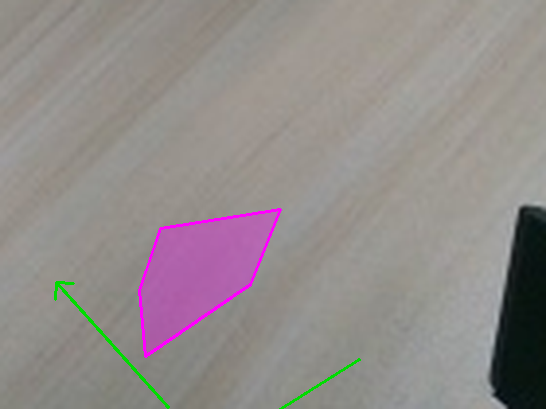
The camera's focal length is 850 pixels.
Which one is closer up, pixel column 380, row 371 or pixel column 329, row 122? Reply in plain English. Between pixel column 380, row 371 and pixel column 329, row 122, the one more in the foreground is pixel column 380, row 371.
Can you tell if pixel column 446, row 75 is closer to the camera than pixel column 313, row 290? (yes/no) No
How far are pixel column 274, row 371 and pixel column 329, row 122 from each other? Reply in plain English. A straight line from pixel column 274, row 371 to pixel column 329, row 122 would be 2.3 inches long.
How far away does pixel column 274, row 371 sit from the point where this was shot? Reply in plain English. From the viewpoint of this photo, pixel column 274, row 371 is 6.0 inches away.
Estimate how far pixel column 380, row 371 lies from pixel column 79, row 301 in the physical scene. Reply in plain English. The direct distance between pixel column 79, row 301 and pixel column 380, row 371 works out to 2.2 inches.
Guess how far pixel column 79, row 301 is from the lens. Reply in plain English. From the lens, pixel column 79, row 301 is about 6.0 inches away.
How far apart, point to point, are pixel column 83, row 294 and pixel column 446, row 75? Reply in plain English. Pixel column 83, row 294 and pixel column 446, row 75 are 3.7 inches apart.
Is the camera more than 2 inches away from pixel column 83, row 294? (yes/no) Yes
